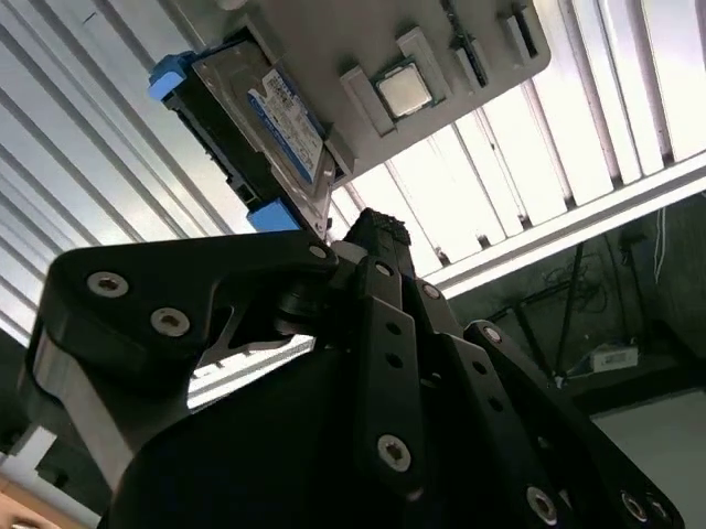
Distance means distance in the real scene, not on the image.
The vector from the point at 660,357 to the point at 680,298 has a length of 0.26 metres.
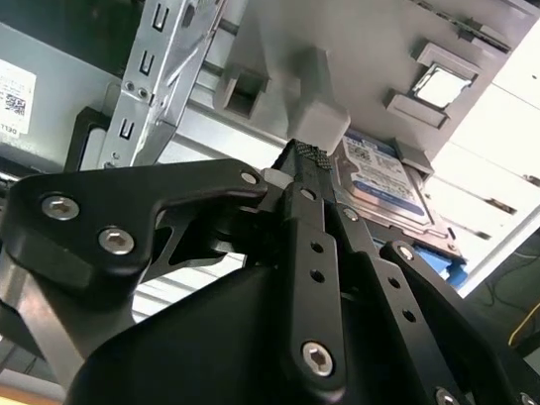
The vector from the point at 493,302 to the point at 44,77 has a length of 1.85 metres.
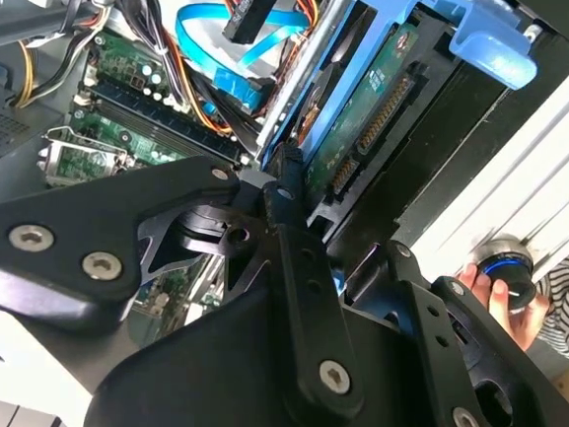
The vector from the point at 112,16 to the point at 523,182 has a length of 0.41 metres.
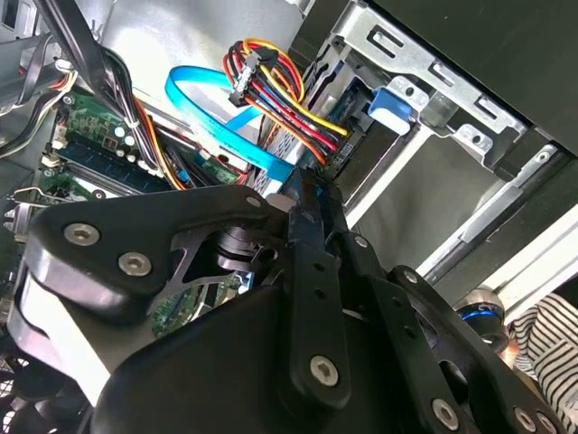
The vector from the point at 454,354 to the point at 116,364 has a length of 0.09 metres.
